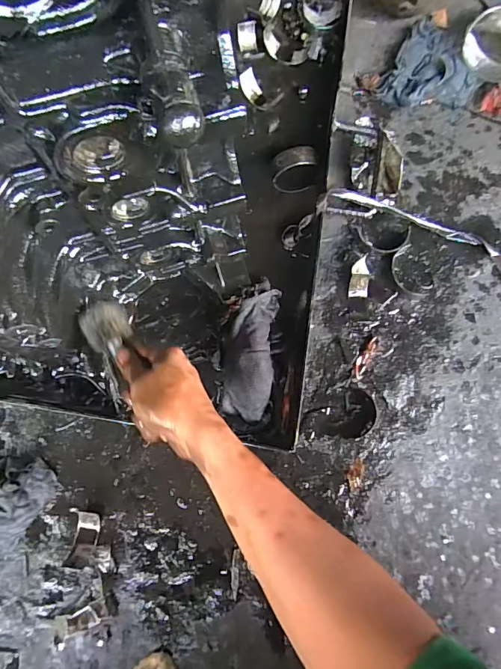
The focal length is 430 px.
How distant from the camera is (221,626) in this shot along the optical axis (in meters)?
0.467

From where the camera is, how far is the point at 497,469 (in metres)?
0.516

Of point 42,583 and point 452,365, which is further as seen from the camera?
point 452,365

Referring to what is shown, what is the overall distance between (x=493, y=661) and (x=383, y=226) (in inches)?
20.67

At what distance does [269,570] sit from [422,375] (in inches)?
13.00

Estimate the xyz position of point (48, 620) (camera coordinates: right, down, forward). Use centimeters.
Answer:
(-22.1, 31.2, 46.6)

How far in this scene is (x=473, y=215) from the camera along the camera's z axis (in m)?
0.593

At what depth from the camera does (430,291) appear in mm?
565

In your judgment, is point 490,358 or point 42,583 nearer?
point 42,583

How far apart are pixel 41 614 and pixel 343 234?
0.578 m

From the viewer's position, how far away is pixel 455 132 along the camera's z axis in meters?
0.626

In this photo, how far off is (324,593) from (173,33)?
0.357 m

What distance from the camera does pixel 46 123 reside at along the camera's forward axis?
0.263 meters

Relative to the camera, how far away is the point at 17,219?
32.7 centimetres

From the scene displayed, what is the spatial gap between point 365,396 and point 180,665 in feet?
1.174

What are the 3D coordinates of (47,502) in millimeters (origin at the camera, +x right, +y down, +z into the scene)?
(-234, 193, 492)

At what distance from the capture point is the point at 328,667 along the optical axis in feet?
0.897

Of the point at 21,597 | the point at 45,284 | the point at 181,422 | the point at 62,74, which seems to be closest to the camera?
the point at 62,74

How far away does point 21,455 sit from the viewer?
1.645 ft

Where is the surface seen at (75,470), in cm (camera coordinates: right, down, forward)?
(-20.5, 15.9, 50.0)

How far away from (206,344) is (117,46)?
33.9cm

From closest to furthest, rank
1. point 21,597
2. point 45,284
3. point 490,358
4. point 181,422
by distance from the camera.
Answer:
1. point 181,422
2. point 45,284
3. point 21,597
4. point 490,358
